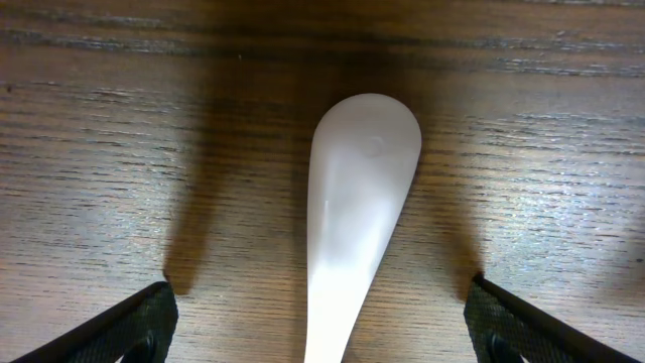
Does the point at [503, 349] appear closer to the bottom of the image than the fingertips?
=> Yes.
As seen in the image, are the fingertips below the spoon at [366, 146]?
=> Yes.
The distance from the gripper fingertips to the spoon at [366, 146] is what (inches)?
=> It measures 2.0 in.
